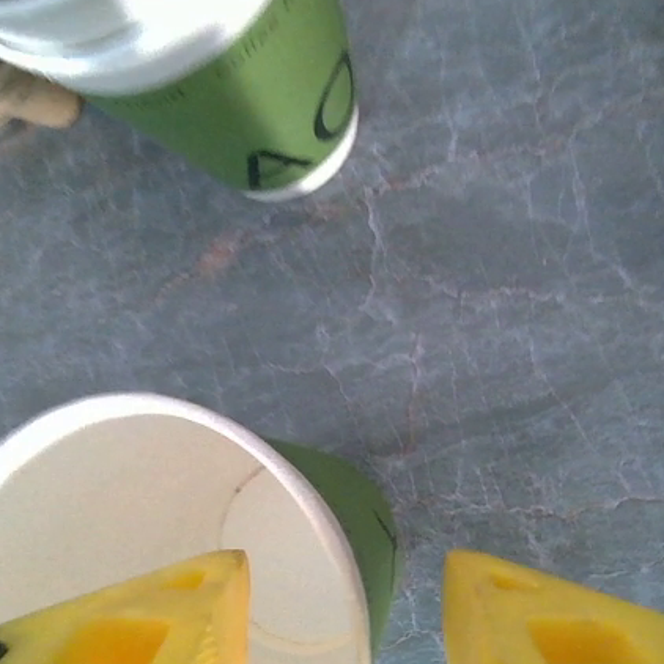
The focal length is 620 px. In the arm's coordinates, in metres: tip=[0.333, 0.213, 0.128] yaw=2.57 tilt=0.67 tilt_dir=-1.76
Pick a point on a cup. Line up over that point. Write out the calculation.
Cup: at (36, 512)
Going straight down, the gripper lands at: (445, 511)
Error right in the image ≈ -0.071 m
Error up in the image ≈ 0.007 m
Image right, in the arm's axes = (cos(yaw), sin(yaw)) = (cos(2.57), sin(2.57)) = (-0.841, 0.541)
Image up, in the arm's axes = (-sin(yaw), cos(yaw)) = (-0.541, -0.841)
Move = error right * image right + error up * image up = -0.071 * (-0.841, 0.541) + 0.007 * (-0.541, -0.841) = (0.056, -0.044) m
Goal = tip + move = (0.333, 0.213) + (0.056, -0.044) = (0.389, 0.169) m
Distance to move = sqrt(0.056^2 + (-0.044)^2) = 0.071 m
Lined up already (within 0.02 m)? 0.071 >= 0.02, so no
